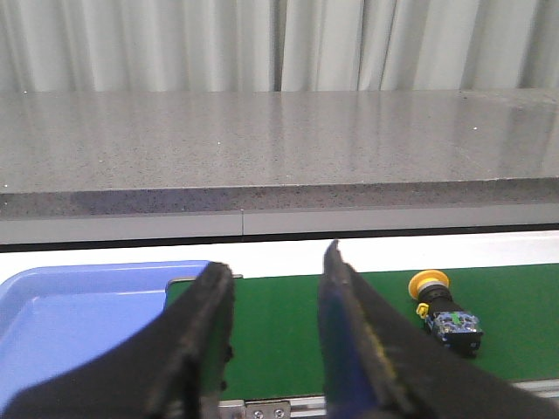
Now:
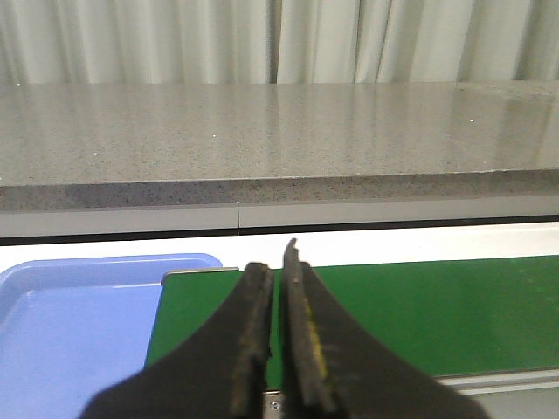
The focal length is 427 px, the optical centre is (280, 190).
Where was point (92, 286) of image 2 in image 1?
[96, 293]
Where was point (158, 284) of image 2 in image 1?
[163, 291]
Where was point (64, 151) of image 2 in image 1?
[70, 158]
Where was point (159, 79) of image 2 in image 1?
[164, 87]
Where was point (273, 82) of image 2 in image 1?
[277, 90]
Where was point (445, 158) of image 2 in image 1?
[449, 166]
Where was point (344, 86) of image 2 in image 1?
[348, 94]
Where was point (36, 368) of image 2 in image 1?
[40, 375]
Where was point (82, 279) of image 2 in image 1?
[87, 286]
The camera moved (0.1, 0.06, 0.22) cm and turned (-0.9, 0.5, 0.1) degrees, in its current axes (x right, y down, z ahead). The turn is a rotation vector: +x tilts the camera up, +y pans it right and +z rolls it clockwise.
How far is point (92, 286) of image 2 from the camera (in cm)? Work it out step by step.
Match in image 1: (96, 293)
Lens distortion: small
Corrected for the turn = (96, 293) rotated by (0.9, -0.5, -0.1) degrees = (92, 287)
Parallax in y = 287 − 286 = 1 px, too small to triangulate
Estimated depth ≈ 52.9 cm
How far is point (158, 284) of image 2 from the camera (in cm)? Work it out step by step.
Match in image 1: (163, 291)
Lens distortion: small
Corrected for the turn = (163, 291) rotated by (0.9, -0.5, -0.1) degrees = (160, 284)
Parallax in x = 160 − 158 = 2 px, too small to triangulate
Estimated depth ≈ 53.5 cm
